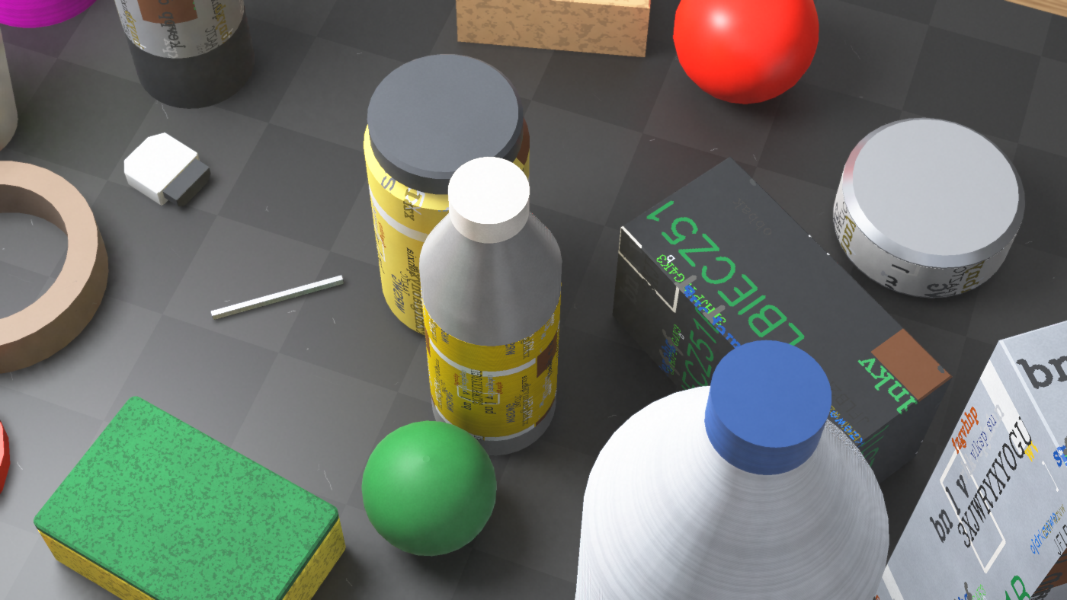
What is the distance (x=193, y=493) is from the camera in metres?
0.698

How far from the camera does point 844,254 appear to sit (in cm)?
80.8

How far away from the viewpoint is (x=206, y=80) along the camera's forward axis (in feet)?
2.733

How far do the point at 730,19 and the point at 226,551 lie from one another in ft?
1.122

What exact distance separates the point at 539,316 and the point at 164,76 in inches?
10.79

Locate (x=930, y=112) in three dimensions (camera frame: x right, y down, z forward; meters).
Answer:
(0.200, -0.095, 0.852)

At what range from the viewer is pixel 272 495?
698 mm

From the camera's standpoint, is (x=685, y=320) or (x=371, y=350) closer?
(x=685, y=320)

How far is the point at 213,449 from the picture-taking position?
70.9cm

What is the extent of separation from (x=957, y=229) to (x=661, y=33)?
0.195 metres

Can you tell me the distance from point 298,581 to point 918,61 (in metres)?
0.419

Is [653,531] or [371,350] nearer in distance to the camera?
[653,531]

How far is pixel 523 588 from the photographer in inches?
28.34

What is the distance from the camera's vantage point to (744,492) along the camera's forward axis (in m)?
0.432

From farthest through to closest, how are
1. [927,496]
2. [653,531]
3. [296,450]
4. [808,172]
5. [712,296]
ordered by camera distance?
[808,172] → [296,450] → [712,296] → [927,496] → [653,531]

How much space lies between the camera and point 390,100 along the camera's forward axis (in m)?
0.686

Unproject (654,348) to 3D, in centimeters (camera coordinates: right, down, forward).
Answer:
(5.5, 2.2, 76.7)

